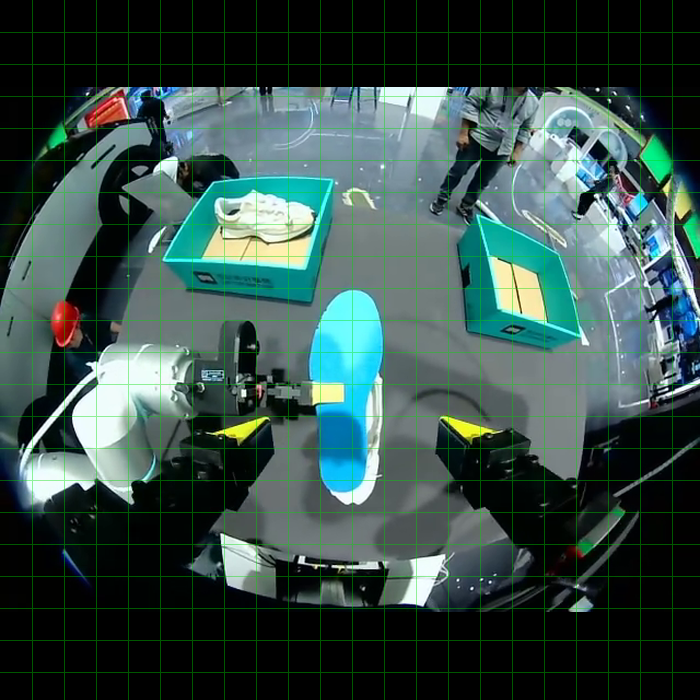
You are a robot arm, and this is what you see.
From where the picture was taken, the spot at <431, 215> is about 176.8 centimeters away.
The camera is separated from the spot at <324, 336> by 28.2 centimeters.
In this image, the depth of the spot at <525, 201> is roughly 211.3 centimeters.
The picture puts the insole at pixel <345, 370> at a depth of 27.5 centimeters.
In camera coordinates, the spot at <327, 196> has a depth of 46.6 centimeters.
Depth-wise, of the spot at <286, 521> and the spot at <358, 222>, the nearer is the spot at <286, 521>.
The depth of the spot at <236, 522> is 36.6 centimeters.
